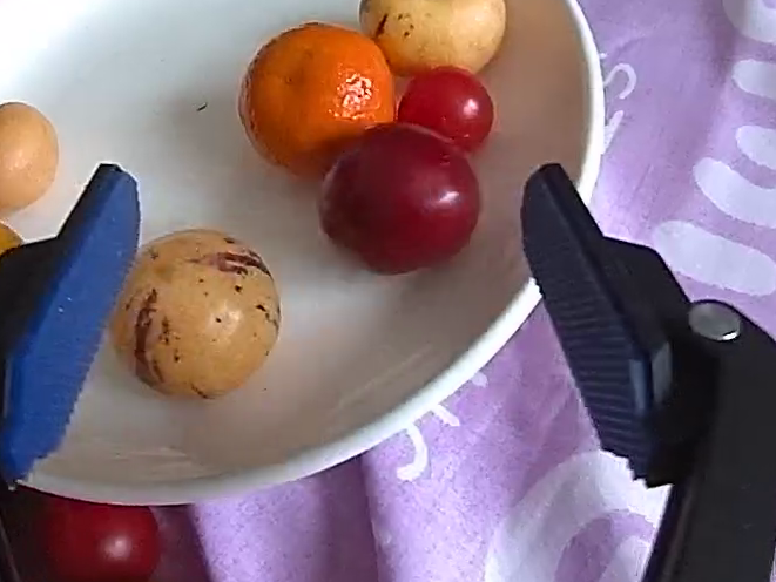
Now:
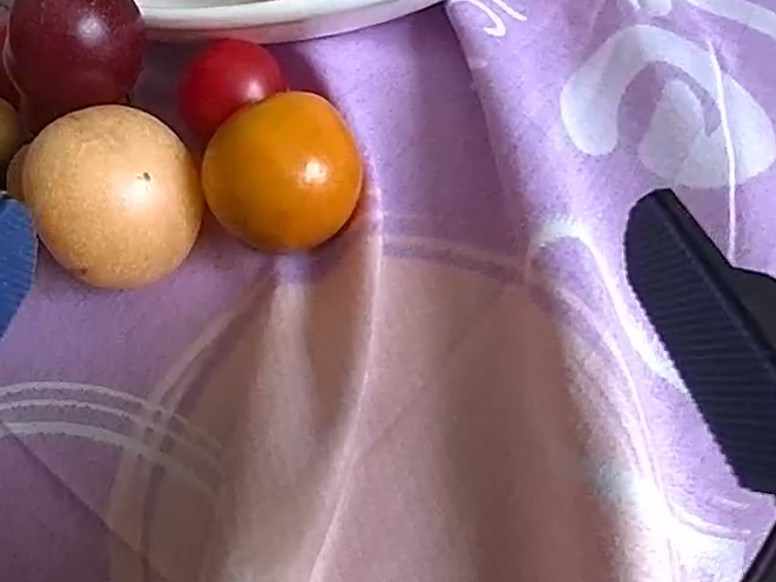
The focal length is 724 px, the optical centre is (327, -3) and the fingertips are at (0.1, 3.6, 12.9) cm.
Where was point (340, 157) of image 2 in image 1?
out of view
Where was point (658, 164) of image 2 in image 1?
out of view
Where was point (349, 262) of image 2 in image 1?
out of view
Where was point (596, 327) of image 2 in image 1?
out of view
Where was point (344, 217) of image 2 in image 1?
out of view
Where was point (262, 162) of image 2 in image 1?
out of view
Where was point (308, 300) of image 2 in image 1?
out of view
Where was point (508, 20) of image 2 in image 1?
[436, 433]
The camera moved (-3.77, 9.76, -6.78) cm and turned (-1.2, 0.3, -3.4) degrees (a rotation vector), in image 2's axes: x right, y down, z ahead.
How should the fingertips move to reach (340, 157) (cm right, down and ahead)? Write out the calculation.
Same point in image 1: out of view, so can't triangulate
Estimated depth: about 16.2 cm
Right of the camera = (x - centre x) * depth / focal length = (340 - 327) * 16.2 / 724 = 0.3 cm
Down from the camera = (y - centre y) * depth / focal length = (157 - (-3)) * 16.2 / 724 = 3.6 cm
From the fingertips = (right, down, depth) - fingertips = (0.3, 3.6, 16.2) - (0.1, 3.6, 12.9) = (0.2, 0.0, 3.3) cm
Between the fingers? no
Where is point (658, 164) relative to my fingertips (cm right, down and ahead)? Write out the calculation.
Same point in image 1: out of view, so can't triangulate
Estimated depth: about 17.3 cm
Right of the camera: about 8.7 cm
Down from the camera: about 4.4 cm
From the fingertips = (right, down, depth) - fingertips = (8.7, 4.4, 17.3) - (0.1, 3.6, 12.9) = (8.6, 0.8, 4.4) cm
Between the fingers? no
